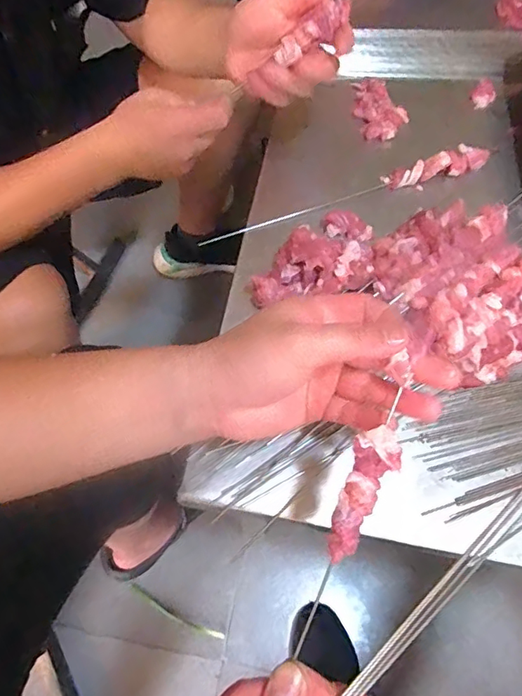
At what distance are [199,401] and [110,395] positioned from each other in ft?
0.188

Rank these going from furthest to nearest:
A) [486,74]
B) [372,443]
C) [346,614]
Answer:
[346,614]
[486,74]
[372,443]

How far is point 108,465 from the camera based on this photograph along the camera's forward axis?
1.116 feet

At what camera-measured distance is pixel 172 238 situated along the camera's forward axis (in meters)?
1.032

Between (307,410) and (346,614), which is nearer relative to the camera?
(307,410)

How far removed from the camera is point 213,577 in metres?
0.845

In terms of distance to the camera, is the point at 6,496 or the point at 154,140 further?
the point at 154,140

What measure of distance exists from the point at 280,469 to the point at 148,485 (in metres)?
0.184

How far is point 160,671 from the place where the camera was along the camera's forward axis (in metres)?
0.786

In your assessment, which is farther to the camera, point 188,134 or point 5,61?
point 5,61

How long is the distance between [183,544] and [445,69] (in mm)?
809

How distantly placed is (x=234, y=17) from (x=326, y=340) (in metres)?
0.366

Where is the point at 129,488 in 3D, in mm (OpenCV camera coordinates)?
(-133, 142, 490)

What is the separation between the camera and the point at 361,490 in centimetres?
27.5

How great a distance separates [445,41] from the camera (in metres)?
0.598

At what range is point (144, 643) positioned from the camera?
802mm

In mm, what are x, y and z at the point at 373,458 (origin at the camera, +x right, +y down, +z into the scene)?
(65, 64, 280)

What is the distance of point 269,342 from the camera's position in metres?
0.285

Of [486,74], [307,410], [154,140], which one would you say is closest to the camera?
[307,410]

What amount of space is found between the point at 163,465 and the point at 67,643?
501 mm

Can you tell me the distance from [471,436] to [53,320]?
1.426 feet

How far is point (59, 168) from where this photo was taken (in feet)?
1.526

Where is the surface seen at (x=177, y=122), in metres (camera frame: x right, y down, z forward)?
(-0.079, -0.214, 0.461)
